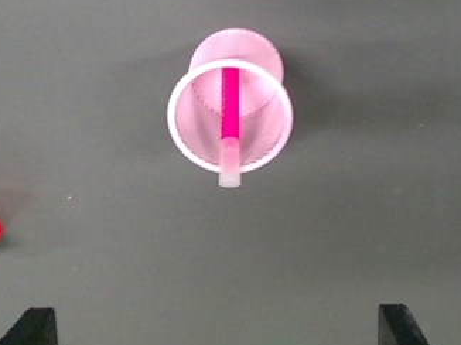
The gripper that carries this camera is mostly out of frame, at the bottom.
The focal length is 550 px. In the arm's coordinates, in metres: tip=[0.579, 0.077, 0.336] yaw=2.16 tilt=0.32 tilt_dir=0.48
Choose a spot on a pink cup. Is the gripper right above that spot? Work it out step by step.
Pink cup: pixel (201, 132)
Going straight down, the gripper lands at: (255, 52)
Gap right in the image ≈ -0.041 m
Gap up in the image ≈ -0.049 m
Image right, in the arm's axes = (cos(yaw), sin(yaw)) = (cos(2.16), sin(2.16)) = (-0.556, 0.831)
Image up, in the arm's axes = (-sin(yaw), cos(yaw)) = (-0.831, -0.556)
Move = gap right × image right + gap up × image up = -0.041 × (-0.556, 0.831) + (-0.049) × (-0.831, -0.556) = (0.064, -0.007) m
Target = tip + move = (0.579, 0.077) + (0.064, -0.007) = (0.643, 0.070) m
Length of the move = √(0.064² + (-0.007)²) = 0.064 m
Lined up (within 0.02 m)? 0.064 ≥ 0.02, so no
